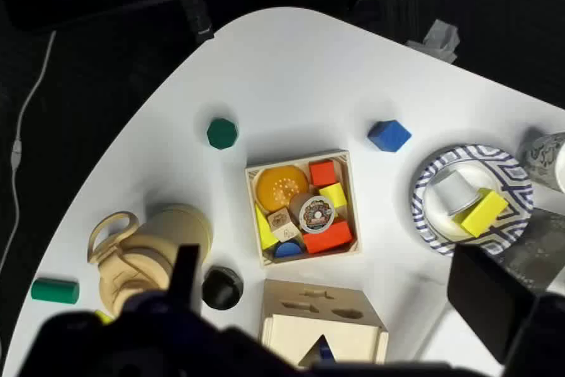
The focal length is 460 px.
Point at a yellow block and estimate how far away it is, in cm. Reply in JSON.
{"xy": [482, 214], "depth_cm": 58.0}
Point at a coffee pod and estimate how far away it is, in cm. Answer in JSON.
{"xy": [317, 214], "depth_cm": 56.2}
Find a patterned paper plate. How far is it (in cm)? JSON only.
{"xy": [518, 189], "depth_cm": 57.9}
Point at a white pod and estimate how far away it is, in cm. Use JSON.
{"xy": [455, 193], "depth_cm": 58.5}
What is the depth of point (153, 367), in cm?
11.6
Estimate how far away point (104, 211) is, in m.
0.623
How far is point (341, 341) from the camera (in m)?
0.522
